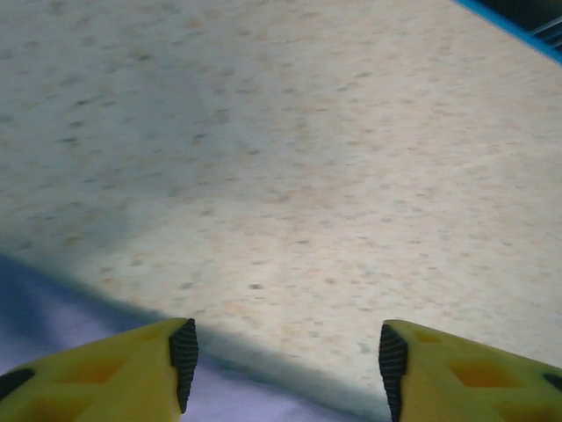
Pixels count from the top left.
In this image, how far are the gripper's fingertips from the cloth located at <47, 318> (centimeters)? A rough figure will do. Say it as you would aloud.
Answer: Eight centimetres
